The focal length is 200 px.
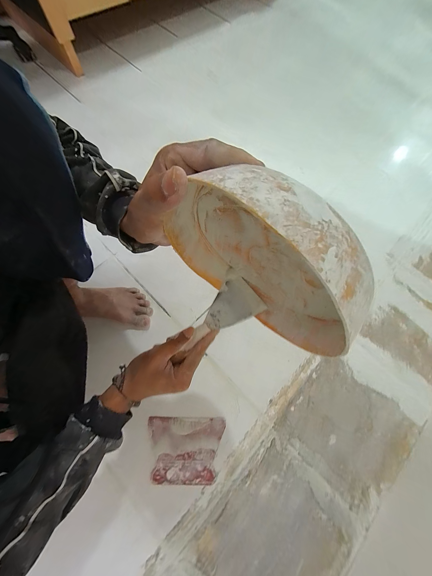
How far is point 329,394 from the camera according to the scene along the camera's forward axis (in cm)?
48.6

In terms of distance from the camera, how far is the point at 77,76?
775mm

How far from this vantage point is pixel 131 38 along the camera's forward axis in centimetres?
82.7

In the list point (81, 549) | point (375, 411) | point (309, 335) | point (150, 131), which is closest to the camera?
point (309, 335)

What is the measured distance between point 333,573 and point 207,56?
1671 millimetres

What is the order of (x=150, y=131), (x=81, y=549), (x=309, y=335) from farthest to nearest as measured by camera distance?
(x=150, y=131), (x=81, y=549), (x=309, y=335)

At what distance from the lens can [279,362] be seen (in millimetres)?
502

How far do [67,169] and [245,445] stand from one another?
0.577 m

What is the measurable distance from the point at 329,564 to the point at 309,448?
0.184 meters

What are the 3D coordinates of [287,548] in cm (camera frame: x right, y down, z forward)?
(13.9, 51.1, 38.8)

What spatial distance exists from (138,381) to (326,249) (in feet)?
0.860

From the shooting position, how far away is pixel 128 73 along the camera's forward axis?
82.0 cm

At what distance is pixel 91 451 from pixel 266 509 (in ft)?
1.342

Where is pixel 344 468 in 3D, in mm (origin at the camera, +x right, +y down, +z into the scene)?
(282, 397, 434)

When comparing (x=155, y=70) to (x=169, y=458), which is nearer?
(x=169, y=458)

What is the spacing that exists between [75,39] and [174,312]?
1036mm

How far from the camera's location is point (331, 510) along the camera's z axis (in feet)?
1.345

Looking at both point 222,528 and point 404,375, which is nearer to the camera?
point 222,528

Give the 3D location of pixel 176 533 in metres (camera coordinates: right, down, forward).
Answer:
(-0.077, 0.479, 0.387)

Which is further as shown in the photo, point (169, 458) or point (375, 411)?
point (375, 411)

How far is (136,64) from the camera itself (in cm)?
82.8

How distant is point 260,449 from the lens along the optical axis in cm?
44.1

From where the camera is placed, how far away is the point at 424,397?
19.18 inches
